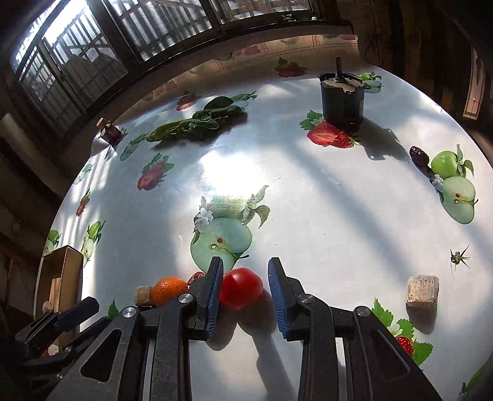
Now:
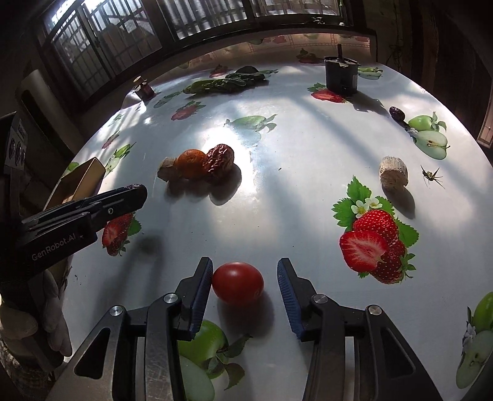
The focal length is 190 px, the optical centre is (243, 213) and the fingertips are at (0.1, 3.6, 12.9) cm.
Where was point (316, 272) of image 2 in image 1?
out of view
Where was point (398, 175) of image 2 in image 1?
[429, 304]
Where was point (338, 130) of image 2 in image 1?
[355, 210]
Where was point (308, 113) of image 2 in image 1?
[310, 180]
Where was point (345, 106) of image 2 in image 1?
[356, 153]
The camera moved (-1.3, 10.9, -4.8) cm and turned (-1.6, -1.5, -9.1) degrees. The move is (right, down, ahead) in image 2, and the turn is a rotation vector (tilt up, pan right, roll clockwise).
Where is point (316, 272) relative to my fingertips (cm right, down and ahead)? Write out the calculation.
Match in image 1: out of view, so can't triangulate
Depth by eye ≈ 11.9 cm
Right of the camera ≈ 5.0 cm
Down from the camera ≈ 4.1 cm
Offset = (right, down, depth) - fingertips = (5.0, 4.1, 11.9) - (0.1, 3.6, 12.9) = (4.9, 0.5, -1.0) cm
If I closed now, would that point be between the fingertips? maybe
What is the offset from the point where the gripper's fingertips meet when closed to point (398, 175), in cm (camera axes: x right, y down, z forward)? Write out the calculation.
Match in image 1: (429, 304)
Lens distortion: too large to triangulate
Depth by eye ≈ 11.5 cm
Right of the camera ≈ 12.8 cm
Down from the camera ≈ -3.1 cm
Offset = (right, down, depth) - fingertips = (12.8, -3.1, 11.5) - (0.1, 3.6, 12.9) = (12.7, -6.7, -1.4) cm
If I closed now, would that point be between the fingertips? no
